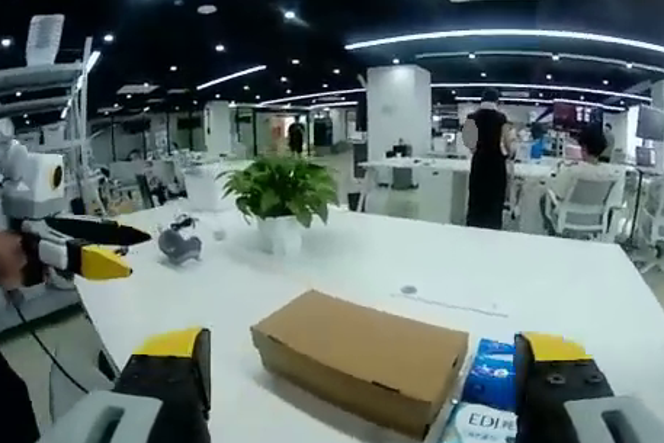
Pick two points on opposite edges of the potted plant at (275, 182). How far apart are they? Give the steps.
Actual size ≈ 26.6 cm
Endpoints: (257, 158), (308, 225)
Size in pixels = √((308 - 257)² + (225 - 158)²) = 84 px
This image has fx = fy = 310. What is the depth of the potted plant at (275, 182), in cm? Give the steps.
Distance from the camera = focal length · actual size / size in pixels = 310 · 26.6 / 84 = 98.2 cm
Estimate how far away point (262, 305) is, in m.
0.656
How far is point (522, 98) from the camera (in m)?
5.659
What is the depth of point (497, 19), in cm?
318.3
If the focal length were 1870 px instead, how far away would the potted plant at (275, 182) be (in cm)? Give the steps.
Distance from the camera = focal length · actual size / size in pixels = 1870 · 26.6 / 84 = 592.2 cm
